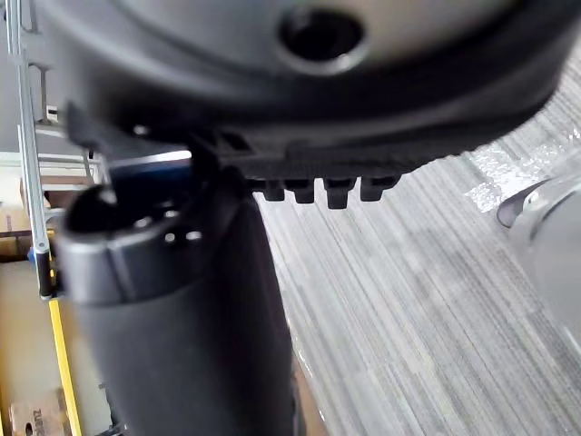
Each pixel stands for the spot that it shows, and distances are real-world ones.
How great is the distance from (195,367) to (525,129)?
707mm

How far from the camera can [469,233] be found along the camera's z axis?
639 millimetres

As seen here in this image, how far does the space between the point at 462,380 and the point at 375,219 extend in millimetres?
476

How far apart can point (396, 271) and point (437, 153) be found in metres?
0.779

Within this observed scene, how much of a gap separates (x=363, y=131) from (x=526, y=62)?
0.030 metres

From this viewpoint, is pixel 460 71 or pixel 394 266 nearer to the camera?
pixel 460 71

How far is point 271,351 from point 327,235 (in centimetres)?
88.2

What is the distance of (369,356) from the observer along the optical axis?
920 mm

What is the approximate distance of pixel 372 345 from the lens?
90.2 centimetres

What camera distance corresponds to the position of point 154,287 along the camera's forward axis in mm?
48

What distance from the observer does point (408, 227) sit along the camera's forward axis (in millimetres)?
735

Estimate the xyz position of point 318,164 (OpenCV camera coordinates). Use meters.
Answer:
(0.006, -0.015, 0.070)

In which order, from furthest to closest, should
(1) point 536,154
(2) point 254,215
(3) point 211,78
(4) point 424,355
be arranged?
1. (4) point 424,355
2. (1) point 536,154
3. (2) point 254,215
4. (3) point 211,78

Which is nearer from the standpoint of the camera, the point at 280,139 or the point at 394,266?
the point at 280,139

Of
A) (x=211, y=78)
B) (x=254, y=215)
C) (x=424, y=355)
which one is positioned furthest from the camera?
(x=424, y=355)

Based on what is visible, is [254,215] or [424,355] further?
[424,355]

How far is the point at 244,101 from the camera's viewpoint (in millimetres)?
47

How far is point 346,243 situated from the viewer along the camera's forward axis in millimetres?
891

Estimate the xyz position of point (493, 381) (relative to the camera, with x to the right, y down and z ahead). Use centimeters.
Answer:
(48.1, 38.7, 66.3)

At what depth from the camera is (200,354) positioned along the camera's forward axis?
54mm

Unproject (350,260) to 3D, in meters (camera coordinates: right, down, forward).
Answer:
(0.179, 0.124, 0.893)

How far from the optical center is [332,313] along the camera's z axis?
100.0 cm
